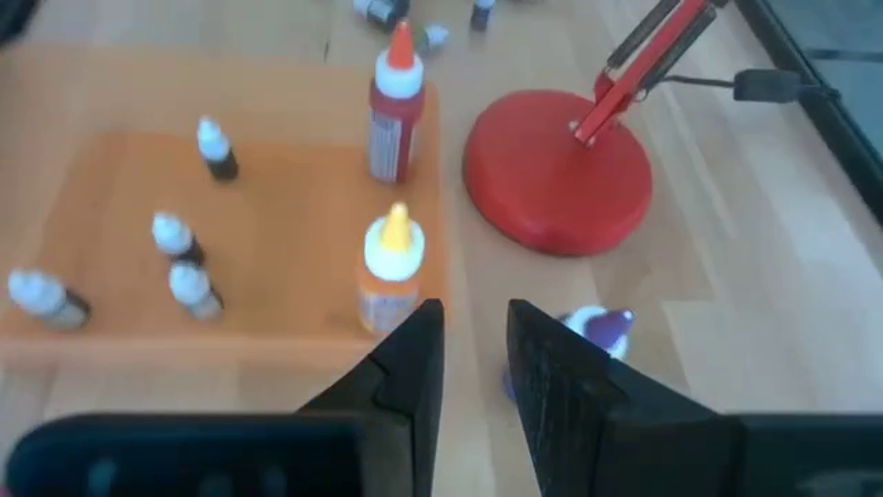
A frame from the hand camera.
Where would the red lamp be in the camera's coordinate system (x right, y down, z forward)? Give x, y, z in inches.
(3.4, -2.5, 13.1)

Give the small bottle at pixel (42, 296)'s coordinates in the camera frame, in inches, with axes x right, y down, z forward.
(-7.9, 0.9, 8.7)

